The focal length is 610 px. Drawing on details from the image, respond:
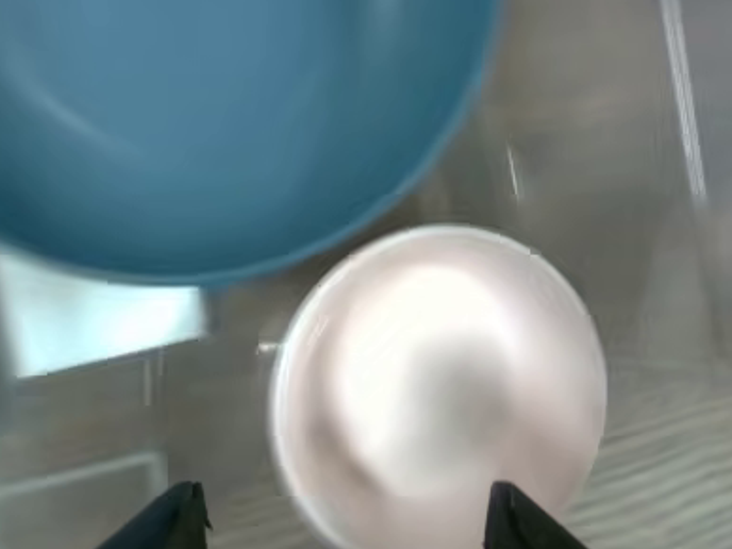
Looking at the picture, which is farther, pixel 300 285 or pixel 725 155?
pixel 725 155

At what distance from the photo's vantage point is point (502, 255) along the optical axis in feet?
0.797

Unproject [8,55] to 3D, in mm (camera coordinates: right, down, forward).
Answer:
(-125, -77, 212)

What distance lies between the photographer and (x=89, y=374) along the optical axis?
235 mm

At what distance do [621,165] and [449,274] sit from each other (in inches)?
3.98

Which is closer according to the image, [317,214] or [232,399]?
[317,214]

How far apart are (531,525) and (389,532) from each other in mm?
174

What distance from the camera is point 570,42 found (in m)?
0.281

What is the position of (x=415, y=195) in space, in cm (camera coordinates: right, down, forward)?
(2.1, -3.4, 26.5)

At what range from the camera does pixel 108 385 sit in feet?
0.775

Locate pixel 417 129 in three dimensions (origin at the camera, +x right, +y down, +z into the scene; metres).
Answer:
(0.018, -0.050, 0.213)

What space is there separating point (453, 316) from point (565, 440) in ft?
0.222

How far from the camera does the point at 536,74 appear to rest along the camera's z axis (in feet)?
0.908

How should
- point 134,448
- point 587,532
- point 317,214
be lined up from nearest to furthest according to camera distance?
point 317,214 → point 134,448 → point 587,532

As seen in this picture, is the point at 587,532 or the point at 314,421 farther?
the point at 587,532

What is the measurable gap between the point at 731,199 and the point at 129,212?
0.894 feet

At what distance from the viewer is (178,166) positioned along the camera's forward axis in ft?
0.760

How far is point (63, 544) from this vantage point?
232 mm

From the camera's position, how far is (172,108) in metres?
0.234

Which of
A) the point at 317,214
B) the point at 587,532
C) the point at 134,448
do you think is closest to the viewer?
the point at 317,214

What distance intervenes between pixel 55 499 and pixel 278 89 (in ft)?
0.596

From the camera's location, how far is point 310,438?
24.1cm

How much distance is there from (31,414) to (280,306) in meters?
0.104
